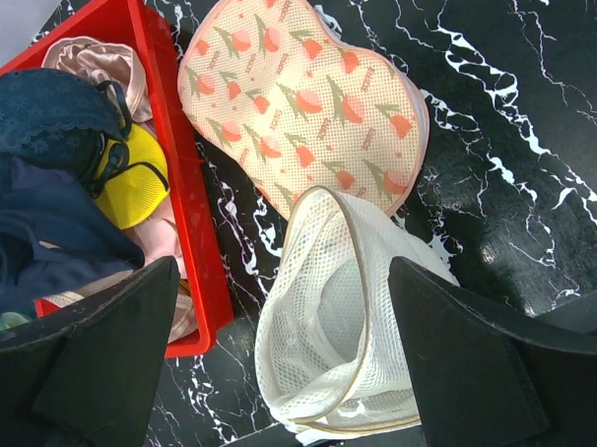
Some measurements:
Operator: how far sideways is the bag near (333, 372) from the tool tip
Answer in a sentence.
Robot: Measured sideways from the fingers, the position of the bag near (333, 372) is 4.0 cm right.
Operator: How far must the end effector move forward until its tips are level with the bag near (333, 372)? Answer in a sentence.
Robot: The axial distance from the jaws to the bag near (333, 372) is 2.0 cm.
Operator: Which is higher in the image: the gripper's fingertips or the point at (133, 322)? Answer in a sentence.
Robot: The gripper's fingertips are higher in the image.
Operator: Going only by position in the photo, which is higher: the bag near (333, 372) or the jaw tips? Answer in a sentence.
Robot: In the photo, the jaw tips appear higher than the bag near (333, 372).
